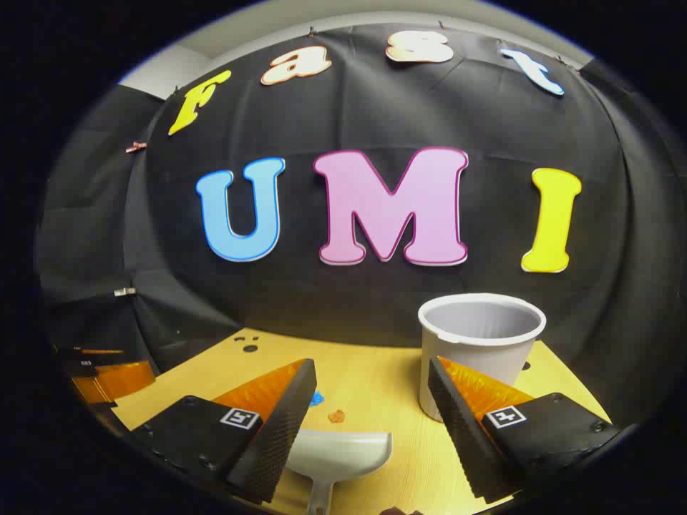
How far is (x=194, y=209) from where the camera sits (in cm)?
63.2

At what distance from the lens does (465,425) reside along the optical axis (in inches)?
2.32

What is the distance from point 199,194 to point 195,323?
0.542m

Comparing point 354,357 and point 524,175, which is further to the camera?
point 354,357

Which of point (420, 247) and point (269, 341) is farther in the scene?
point (269, 341)

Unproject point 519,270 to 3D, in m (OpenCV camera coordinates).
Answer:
(0.414, 0.032, 0.426)

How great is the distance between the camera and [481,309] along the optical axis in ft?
1.205

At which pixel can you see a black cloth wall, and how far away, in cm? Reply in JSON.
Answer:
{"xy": [371, 300], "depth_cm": 58.0}

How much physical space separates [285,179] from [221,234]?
286mm

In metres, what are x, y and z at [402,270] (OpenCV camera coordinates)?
(0.139, 0.035, 0.526)

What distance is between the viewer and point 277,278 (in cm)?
63.9

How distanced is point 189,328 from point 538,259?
1173 mm

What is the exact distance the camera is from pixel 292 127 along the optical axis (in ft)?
1.650

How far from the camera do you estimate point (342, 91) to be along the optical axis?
44.0cm

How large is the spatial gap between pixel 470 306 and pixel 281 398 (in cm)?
39.7

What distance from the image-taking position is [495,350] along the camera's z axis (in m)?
0.212

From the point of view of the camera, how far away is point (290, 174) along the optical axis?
0.540 m
